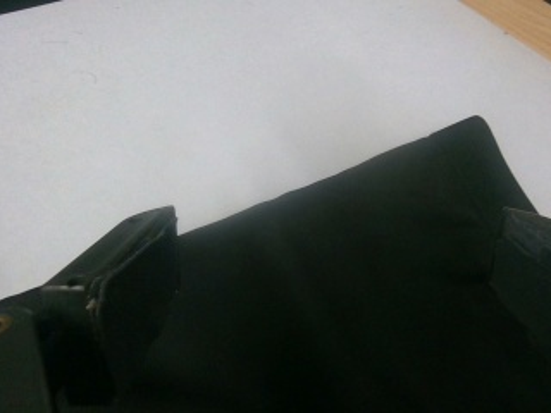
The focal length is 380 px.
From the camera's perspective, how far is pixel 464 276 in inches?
5.89

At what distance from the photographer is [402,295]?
0.483 ft

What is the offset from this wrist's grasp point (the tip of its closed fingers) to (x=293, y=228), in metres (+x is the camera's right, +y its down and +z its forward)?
(-0.007, 0.003, 0.054)

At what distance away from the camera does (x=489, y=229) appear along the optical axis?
159 millimetres

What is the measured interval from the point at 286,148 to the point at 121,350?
145 mm

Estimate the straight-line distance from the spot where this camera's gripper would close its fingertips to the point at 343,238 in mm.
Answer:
53

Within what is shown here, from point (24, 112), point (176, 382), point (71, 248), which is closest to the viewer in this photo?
point (176, 382)

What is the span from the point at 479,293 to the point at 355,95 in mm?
130

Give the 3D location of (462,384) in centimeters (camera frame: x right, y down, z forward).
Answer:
(6.6, 6.3, 12.8)

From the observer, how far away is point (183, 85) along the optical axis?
229 millimetres

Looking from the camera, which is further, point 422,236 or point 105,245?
point 422,236

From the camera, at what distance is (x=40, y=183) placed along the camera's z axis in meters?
0.19

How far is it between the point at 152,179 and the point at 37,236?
5.6 cm

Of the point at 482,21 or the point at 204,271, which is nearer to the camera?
the point at 204,271

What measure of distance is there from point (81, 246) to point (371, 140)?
0.491 ft

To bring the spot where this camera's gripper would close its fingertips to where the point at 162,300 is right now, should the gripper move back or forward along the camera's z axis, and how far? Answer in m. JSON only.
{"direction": "back", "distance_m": 0.026}

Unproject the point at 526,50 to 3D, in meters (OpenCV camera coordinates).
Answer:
(0.168, -0.104, 0.240)

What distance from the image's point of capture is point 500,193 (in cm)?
16.7

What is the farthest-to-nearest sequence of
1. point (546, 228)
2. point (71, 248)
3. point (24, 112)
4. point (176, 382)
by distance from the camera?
point (24, 112)
point (71, 248)
point (176, 382)
point (546, 228)

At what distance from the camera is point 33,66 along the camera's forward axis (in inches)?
9.59

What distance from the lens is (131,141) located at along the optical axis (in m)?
0.20

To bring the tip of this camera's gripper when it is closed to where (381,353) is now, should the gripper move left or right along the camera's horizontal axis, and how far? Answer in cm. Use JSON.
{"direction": "right", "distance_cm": 2.4}

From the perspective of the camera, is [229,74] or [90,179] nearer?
[90,179]

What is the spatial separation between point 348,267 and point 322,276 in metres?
0.01

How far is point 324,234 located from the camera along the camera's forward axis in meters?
0.16

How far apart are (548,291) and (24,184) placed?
0.22 meters

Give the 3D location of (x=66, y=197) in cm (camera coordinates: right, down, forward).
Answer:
(-10.0, -0.5, 18.5)
